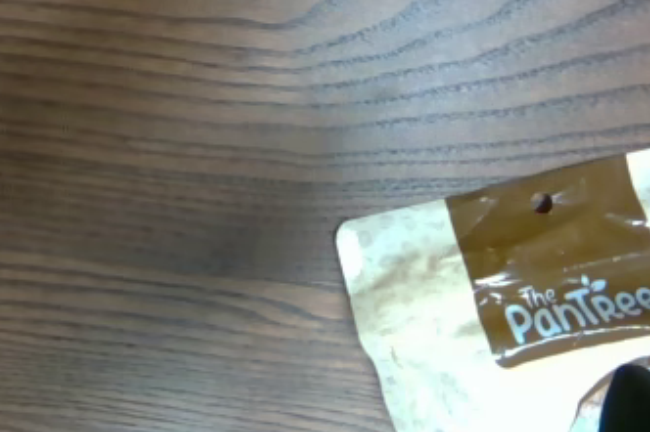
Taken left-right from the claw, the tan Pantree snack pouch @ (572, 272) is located 5 inches to the right.
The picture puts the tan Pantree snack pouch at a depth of 10 inches.
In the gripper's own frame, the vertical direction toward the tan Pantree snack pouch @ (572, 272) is down.
